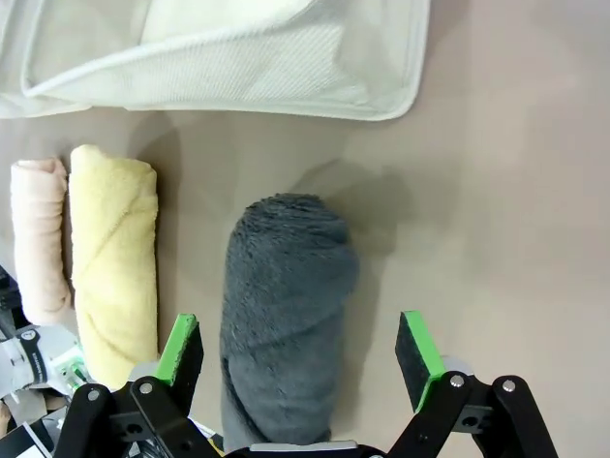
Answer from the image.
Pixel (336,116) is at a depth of 21.3 cm.
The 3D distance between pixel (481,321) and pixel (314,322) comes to 11.2 cm.
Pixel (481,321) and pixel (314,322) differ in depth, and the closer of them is pixel (314,322).
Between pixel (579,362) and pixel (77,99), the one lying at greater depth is pixel (77,99).
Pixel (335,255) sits 17.6 cm from the camera.
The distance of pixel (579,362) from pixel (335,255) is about 18.3 cm.
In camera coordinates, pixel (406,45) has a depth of 18.3 cm.
